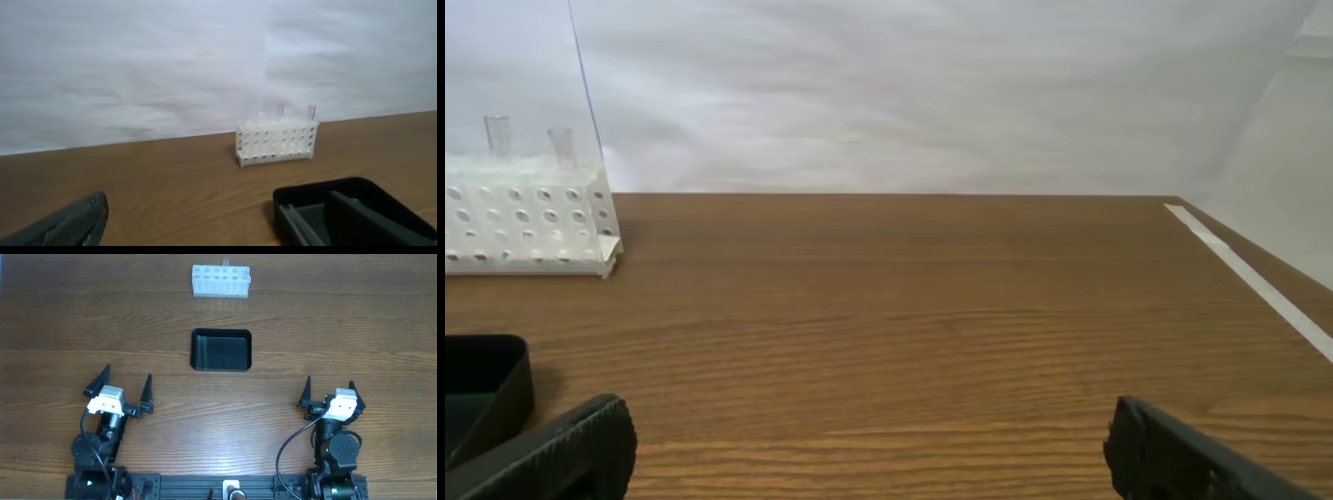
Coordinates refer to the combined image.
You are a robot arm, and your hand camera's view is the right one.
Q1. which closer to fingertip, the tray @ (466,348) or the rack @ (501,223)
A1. the tray

